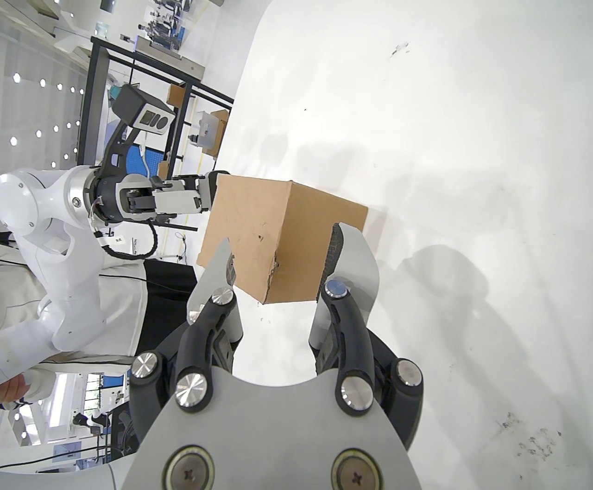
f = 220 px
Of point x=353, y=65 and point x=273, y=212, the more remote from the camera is point x=353, y=65.
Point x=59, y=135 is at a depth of 422.1 cm.
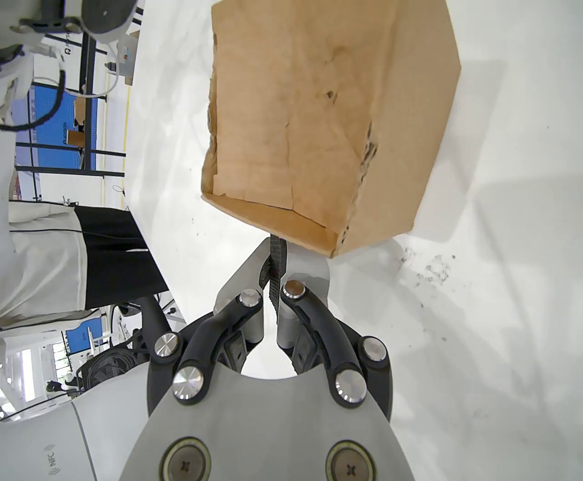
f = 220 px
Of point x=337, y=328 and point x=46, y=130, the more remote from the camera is point x=46, y=130.
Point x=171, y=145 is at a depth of 32.6 cm.
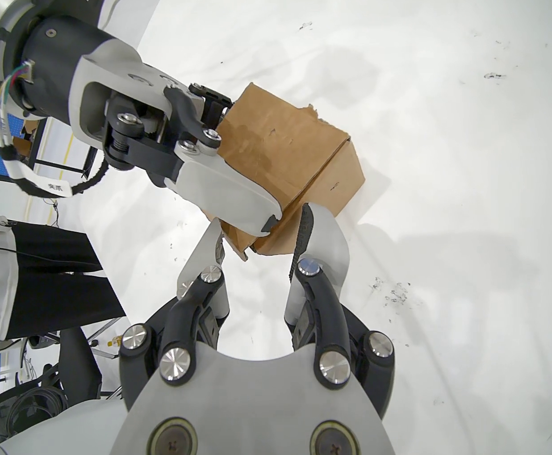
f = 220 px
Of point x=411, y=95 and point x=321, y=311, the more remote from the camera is point x=411, y=95.
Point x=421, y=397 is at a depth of 15.1 cm.
